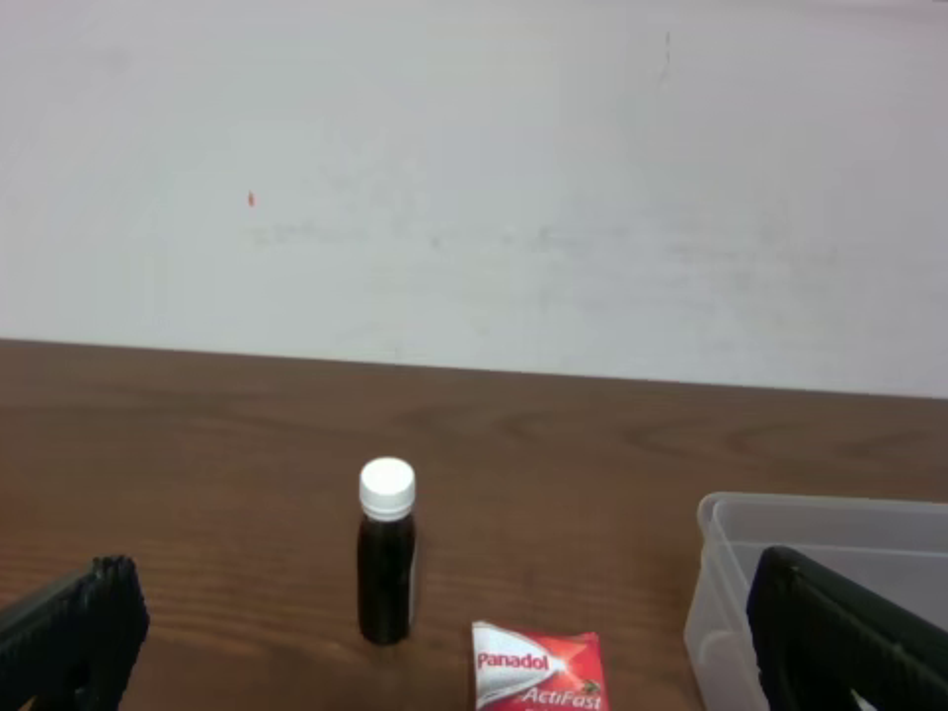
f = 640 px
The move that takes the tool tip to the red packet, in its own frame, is 2 inches right, 9 inches down and 6 inches forward.
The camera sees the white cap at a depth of 14 inches.
